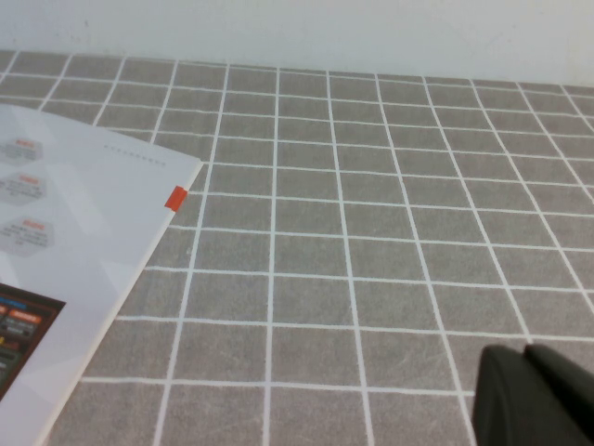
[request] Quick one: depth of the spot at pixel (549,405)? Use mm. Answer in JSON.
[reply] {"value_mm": 89}
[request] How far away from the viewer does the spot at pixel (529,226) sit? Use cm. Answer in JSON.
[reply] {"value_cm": 39.8}
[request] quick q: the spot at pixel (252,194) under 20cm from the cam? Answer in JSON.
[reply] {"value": false}
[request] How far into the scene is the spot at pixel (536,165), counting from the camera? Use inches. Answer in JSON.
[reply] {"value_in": 18.2}
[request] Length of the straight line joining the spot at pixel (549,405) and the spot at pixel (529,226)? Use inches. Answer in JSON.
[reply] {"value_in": 13.2}
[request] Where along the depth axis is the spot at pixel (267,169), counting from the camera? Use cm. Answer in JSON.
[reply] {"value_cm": 42.4}
